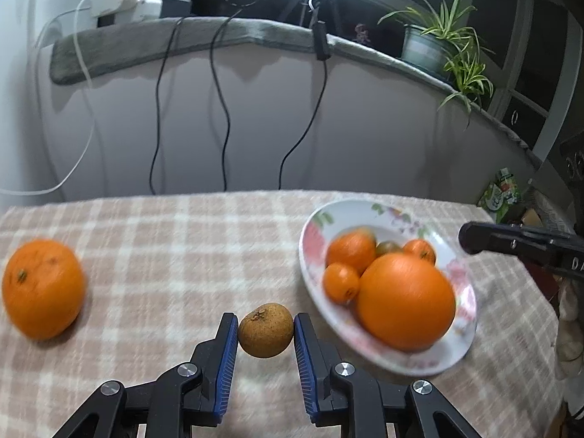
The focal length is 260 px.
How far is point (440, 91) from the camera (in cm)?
36.9
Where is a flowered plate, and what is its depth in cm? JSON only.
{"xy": [313, 231], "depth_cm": 21.0}
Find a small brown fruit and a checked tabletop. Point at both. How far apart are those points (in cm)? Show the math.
Small brown fruit: at (266, 330), depth ≈ 11.3 cm
Checked tabletop: at (153, 244), depth ≈ 21.0 cm
Offset in the image plane ≈ 10.6 cm
Depth offset = 21.0 - 11.3 = 9.7 cm
Total distance = √(offset in the image plane² + depth offset²) = √(10.6² + 9.7²) = 14.4 cm
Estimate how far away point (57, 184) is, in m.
0.362
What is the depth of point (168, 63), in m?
0.281
